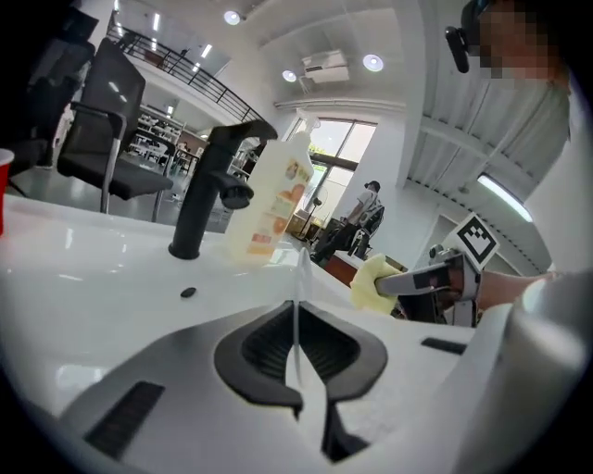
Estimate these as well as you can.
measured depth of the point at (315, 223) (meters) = 3.708
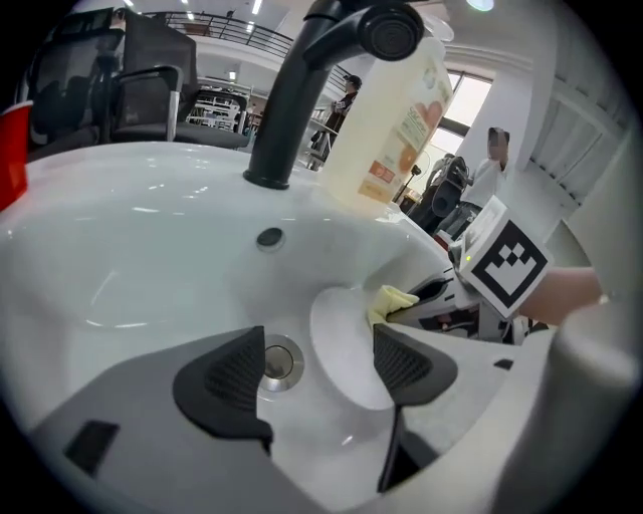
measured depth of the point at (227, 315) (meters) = 0.132
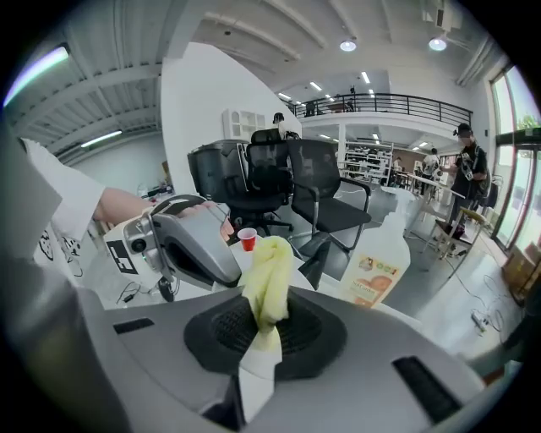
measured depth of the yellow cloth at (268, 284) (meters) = 0.087
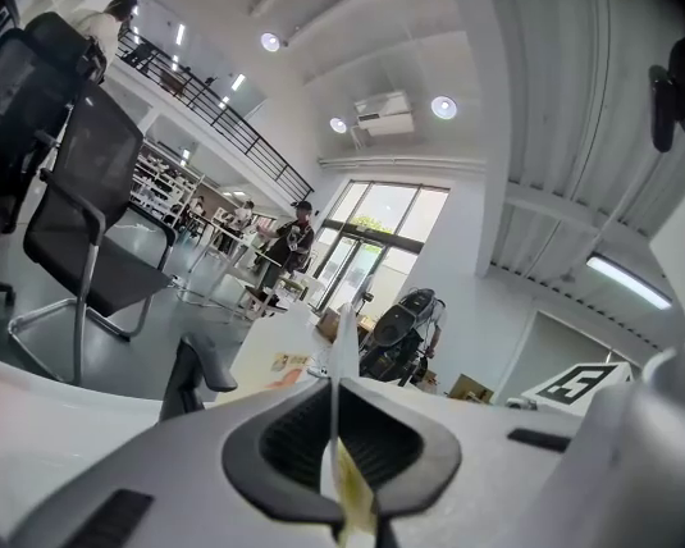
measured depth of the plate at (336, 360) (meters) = 0.106
